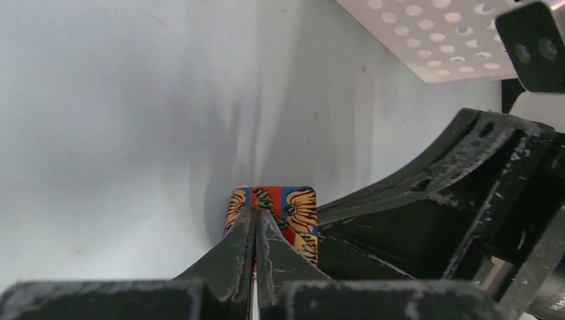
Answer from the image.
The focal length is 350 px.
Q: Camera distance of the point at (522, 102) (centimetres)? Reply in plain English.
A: The estimated depth of the point at (522, 102) from the camera is 18.4cm.
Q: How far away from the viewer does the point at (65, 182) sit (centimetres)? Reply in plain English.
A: From the lens, the point at (65, 182) is about 12.5cm away.
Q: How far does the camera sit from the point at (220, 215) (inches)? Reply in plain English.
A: The depth of the point at (220, 215) is 6.7in.
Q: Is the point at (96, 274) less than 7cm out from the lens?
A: no
